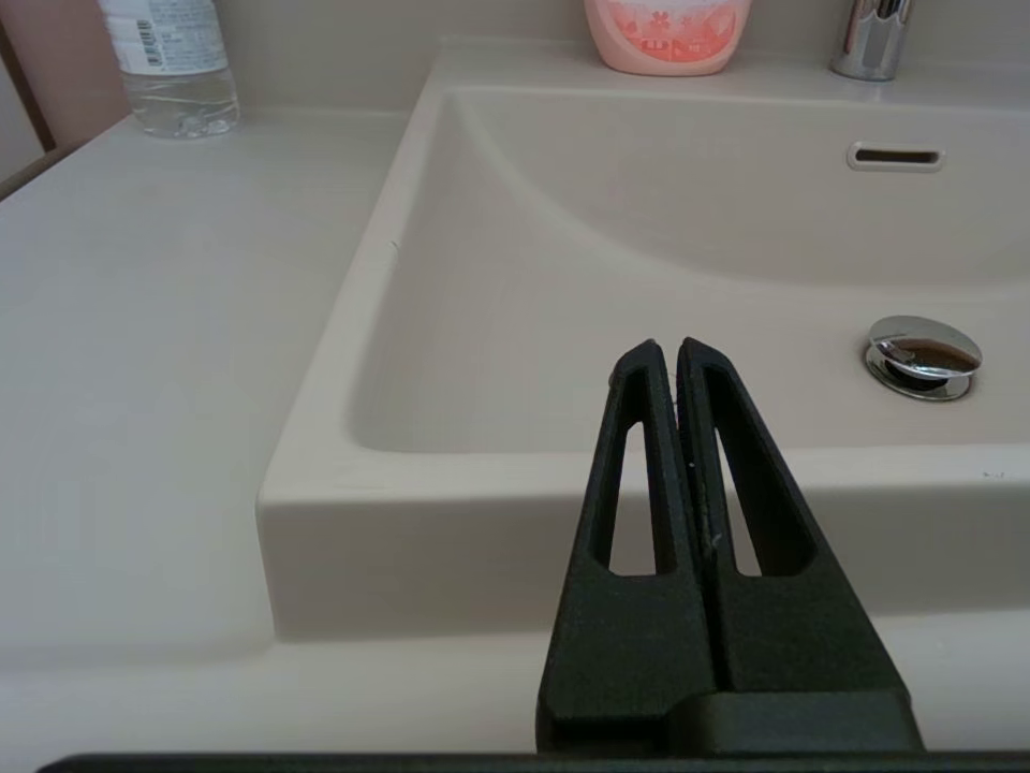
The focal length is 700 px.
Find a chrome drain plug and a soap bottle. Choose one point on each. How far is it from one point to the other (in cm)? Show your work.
Chrome drain plug: at (924, 358), depth ≈ 42.7 cm
Soap bottle: at (657, 35), depth ≈ 45.7 cm
Difference in the image plane ≈ 26.8 cm
Depth difference = 45.7 − 42.7 = 3.0 cm
Total distance = √(difference in the image plane² + depth difference²) = √(26.8² + 3.0²) = 27.0 cm
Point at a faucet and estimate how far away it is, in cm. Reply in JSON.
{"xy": [871, 46], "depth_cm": 49.5}
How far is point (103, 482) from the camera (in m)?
0.24
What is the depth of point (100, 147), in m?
0.45
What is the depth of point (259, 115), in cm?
51.6
